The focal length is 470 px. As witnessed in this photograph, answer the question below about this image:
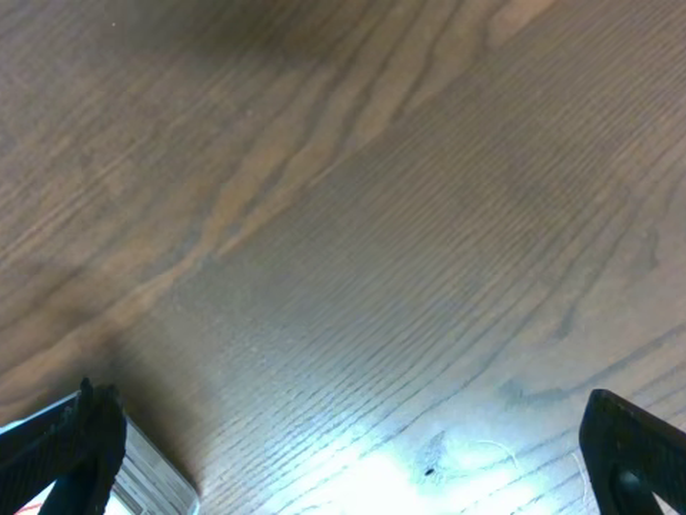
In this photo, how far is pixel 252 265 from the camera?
0.984 feet

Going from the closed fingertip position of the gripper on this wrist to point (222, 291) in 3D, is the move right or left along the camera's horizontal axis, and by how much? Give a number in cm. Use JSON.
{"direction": "left", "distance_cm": 7.9}

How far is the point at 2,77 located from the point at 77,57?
1.95 inches

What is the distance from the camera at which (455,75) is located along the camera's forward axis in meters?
0.293

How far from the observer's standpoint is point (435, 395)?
30.4 centimetres

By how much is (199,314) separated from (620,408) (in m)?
0.262

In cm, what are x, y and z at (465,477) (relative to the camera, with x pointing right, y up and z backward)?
(8.2, -14.7, -30.7)

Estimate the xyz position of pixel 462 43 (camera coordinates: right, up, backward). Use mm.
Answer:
(76, 136, -292)

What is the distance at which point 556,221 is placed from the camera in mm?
298

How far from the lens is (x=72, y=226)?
29.9cm

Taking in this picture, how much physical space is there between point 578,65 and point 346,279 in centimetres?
20.3

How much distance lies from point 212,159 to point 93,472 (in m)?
0.237

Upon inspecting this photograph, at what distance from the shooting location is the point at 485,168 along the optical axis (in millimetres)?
296

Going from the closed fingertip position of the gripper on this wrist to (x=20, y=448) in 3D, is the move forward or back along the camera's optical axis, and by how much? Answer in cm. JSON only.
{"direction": "back", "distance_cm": 2.7}

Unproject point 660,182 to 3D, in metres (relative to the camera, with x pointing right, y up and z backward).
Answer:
(0.208, 0.049, -0.296)

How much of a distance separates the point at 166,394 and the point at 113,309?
6.5cm

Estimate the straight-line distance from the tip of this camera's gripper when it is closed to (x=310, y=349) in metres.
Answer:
0.210

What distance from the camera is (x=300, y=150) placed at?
0.296 metres

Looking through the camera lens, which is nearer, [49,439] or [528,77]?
[49,439]

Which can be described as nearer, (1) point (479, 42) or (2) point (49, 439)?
(2) point (49, 439)

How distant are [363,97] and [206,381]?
0.686ft

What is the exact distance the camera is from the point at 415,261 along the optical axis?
0.299 m

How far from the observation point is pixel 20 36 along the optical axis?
11.50 inches

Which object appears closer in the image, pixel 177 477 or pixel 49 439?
pixel 49 439

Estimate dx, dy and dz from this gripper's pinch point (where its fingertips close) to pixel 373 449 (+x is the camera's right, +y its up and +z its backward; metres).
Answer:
(0.019, -0.093, -0.211)
